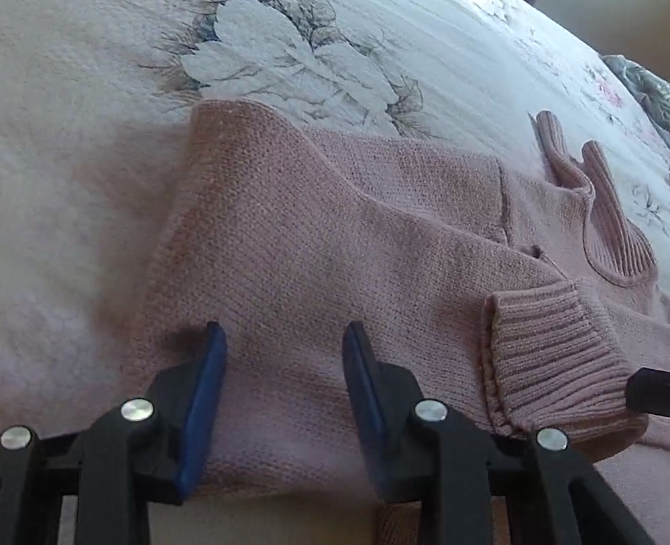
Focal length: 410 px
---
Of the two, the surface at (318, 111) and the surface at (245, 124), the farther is the surface at (318, 111).
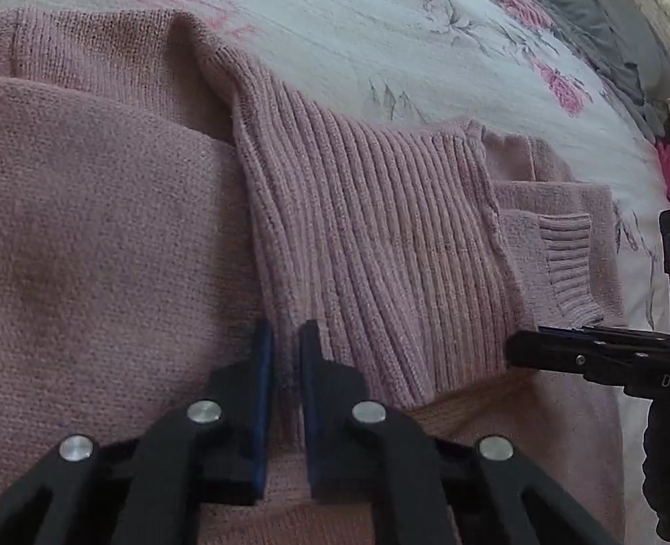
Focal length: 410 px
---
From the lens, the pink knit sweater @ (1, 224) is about 0.08 m away.
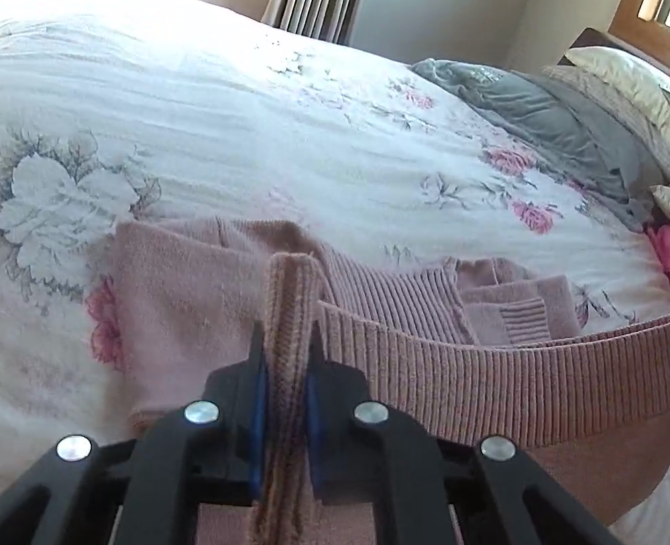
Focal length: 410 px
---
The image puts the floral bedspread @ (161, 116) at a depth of 0.43 m.
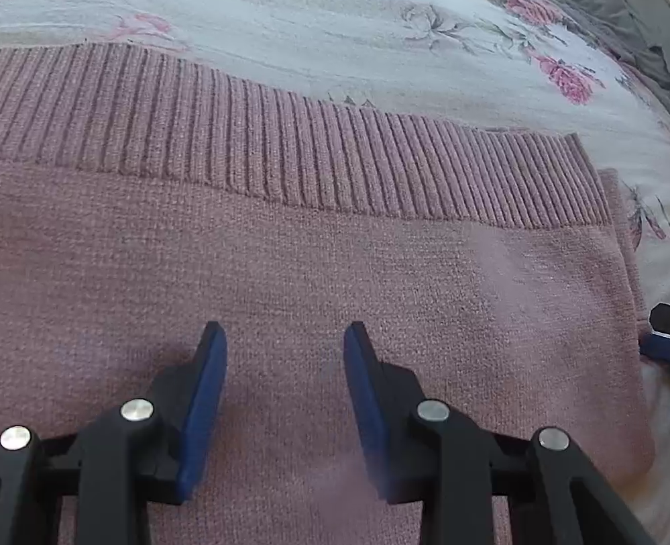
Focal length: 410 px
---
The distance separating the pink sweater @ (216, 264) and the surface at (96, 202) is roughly 0.05 m.
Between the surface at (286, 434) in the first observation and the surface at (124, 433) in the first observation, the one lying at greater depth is the surface at (286, 434) in the first observation.
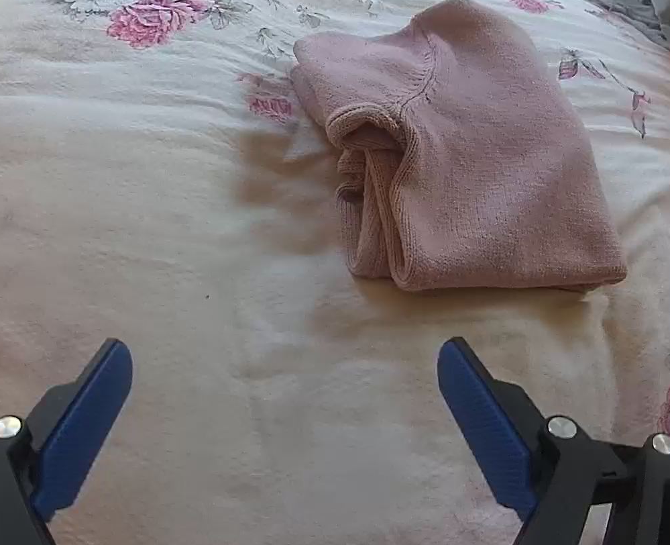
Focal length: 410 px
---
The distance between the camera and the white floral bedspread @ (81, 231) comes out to 0.20 m.
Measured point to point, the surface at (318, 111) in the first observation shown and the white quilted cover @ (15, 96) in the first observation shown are 0.15 m apart.
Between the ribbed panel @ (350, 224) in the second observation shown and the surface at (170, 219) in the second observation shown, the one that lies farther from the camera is the ribbed panel @ (350, 224) in the second observation shown.
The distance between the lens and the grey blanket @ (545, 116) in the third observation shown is 0.99 m.
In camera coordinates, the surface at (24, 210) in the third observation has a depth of 0.26 m.
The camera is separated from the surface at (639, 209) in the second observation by 0.41 m.
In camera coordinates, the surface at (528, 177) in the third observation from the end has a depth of 0.74 m.
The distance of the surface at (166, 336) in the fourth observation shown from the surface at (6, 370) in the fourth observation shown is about 0.06 m.
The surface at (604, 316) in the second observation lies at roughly 0.30 m from the camera.
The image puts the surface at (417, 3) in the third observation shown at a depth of 1.59 m.
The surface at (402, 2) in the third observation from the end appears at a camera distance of 1.57 m.
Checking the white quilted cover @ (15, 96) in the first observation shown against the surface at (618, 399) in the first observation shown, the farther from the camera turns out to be the surface at (618, 399) in the first observation shown.
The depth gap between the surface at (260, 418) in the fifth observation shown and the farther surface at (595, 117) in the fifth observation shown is 0.20 m.
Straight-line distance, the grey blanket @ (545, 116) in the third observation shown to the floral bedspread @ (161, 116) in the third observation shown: 1.00 m.
